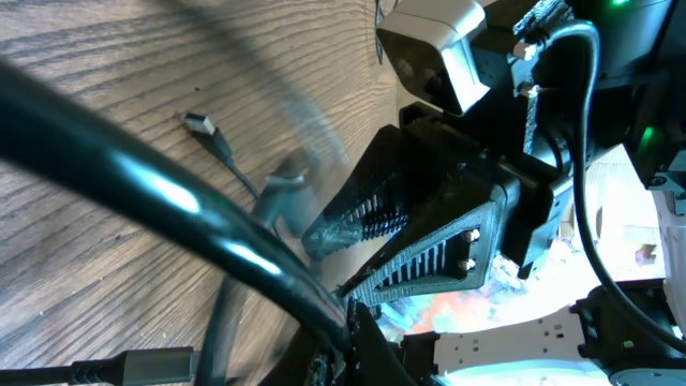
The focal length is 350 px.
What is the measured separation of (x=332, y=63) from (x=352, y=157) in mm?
156

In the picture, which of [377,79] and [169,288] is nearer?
[169,288]

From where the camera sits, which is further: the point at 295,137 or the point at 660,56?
the point at 295,137

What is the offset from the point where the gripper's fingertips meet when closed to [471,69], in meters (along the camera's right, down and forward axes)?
(0.049, -0.081, 0.037)

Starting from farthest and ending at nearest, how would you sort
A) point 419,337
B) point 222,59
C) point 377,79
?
point 377,79
point 419,337
point 222,59

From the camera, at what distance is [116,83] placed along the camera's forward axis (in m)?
0.150

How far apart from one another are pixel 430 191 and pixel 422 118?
0.041 meters

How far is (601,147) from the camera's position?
0.196 metres

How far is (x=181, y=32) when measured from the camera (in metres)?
0.184

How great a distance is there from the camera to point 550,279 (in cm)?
101.7

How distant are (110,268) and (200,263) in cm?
6.2

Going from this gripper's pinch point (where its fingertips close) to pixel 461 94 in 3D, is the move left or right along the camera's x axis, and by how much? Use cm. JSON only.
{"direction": "right", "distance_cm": 4.8}

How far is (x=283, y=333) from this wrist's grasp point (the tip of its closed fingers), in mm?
271

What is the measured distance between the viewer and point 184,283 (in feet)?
0.659

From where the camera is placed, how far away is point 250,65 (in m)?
0.248

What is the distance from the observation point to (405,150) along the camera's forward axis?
187 mm

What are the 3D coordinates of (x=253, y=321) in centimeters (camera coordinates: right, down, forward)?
(-7.3, 10.3, 27.9)

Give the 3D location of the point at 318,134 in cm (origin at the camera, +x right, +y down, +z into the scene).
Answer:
(-2.8, -6.5, 38.7)

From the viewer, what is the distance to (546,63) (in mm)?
168

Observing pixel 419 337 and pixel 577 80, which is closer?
pixel 577 80

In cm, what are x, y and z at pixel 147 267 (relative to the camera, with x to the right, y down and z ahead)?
(-9.9, 3.7, 17.4)

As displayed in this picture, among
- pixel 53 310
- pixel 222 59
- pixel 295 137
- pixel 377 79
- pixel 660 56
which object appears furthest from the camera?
pixel 377 79

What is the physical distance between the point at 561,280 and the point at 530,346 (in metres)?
0.755

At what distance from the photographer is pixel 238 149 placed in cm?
24.3

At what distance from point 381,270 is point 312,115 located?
0.836 feet

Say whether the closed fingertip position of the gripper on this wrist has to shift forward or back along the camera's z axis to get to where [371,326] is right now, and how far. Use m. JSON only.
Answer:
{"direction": "back", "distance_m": 0.020}

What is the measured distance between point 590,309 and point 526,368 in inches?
3.67
